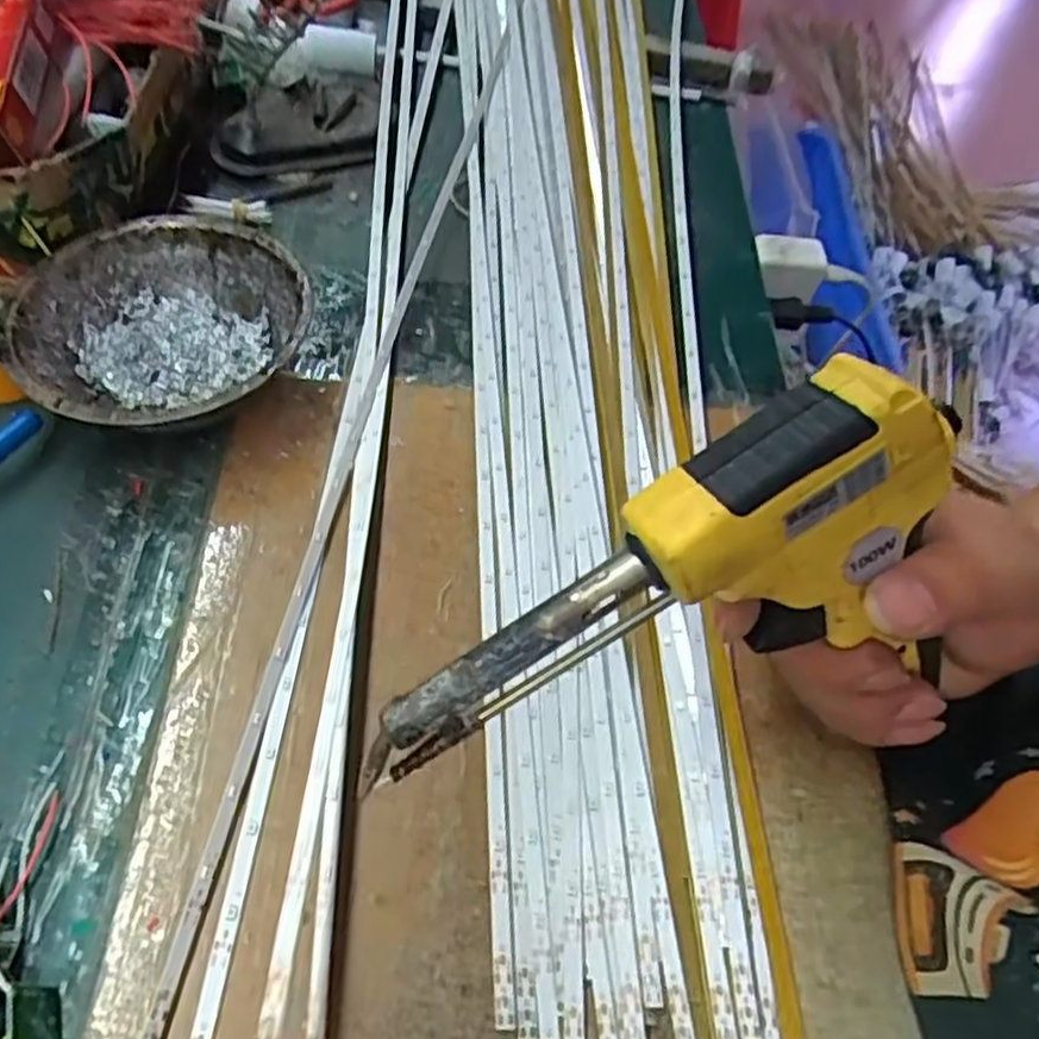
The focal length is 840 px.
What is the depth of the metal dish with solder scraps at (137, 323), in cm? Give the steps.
Endpoints: (7, 372), (309, 277)
True size ~ 14.0 cm
Apparent size = sqrt((309 - 7)**2 + (372 - 277)**2) = 317 px
Depth = focal length * true size / apparent size = 840 * 14.0 / 317 = 37.1 cm
